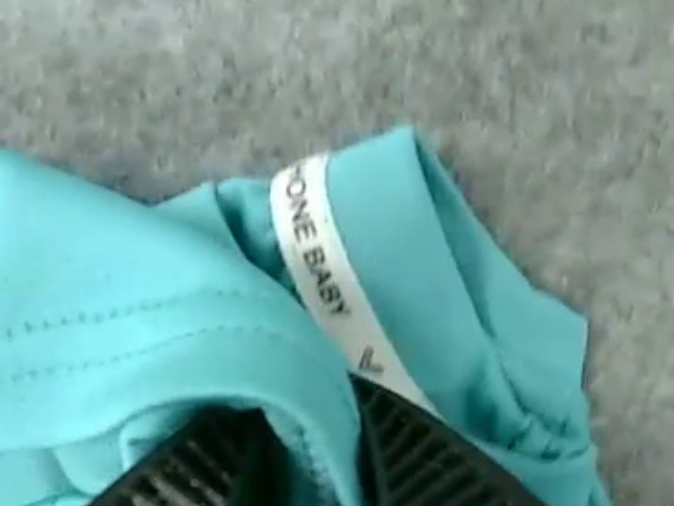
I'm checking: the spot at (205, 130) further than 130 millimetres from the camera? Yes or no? yes
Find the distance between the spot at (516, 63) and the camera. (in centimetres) roughly 18.2 centimetres
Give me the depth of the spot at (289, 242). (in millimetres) roughly 151 millimetres
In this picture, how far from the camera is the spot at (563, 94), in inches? roughly 7.2 inches
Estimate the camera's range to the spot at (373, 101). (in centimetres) roughly 18.3 centimetres
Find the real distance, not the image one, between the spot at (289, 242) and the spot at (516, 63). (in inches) roughly 2.8 inches
